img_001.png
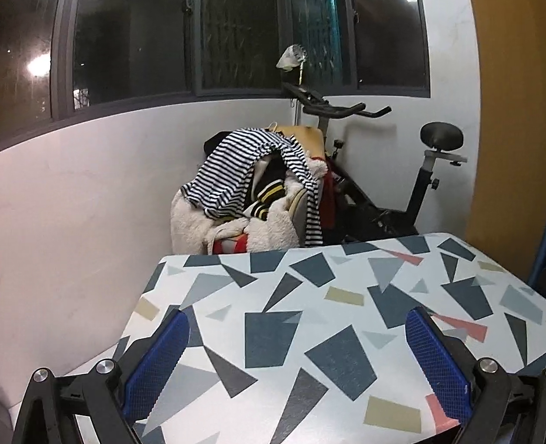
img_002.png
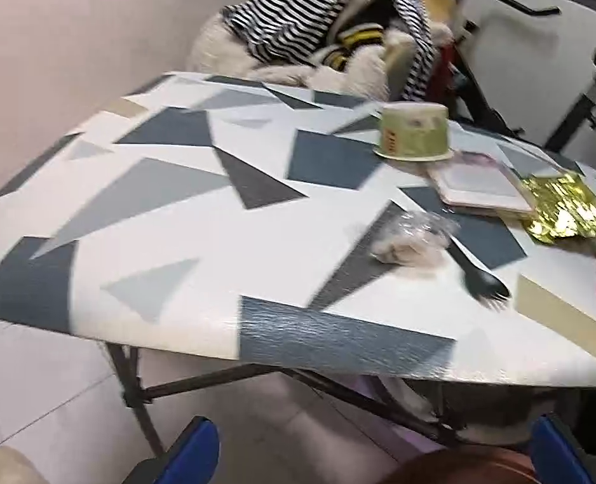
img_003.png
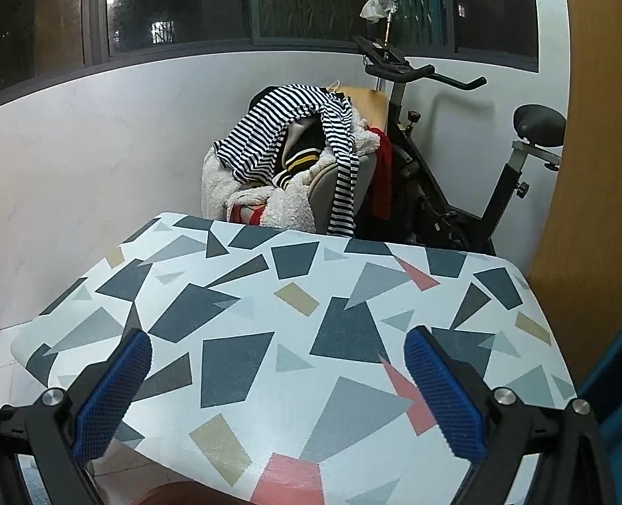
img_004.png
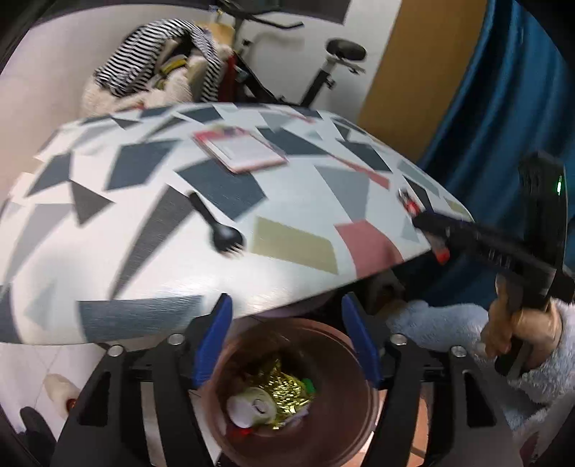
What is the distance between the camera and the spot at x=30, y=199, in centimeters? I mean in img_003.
87.6 cm

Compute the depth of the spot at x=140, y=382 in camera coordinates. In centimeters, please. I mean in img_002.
41.9 cm

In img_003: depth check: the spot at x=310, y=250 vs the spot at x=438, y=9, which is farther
the spot at x=438, y=9

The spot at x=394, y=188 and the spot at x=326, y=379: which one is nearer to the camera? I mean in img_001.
the spot at x=326, y=379

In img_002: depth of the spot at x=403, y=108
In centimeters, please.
37.5 cm

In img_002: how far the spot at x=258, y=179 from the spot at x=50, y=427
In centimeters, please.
64.3 cm

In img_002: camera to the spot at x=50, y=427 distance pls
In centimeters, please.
58.0 cm

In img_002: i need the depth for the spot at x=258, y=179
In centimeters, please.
33.0 cm

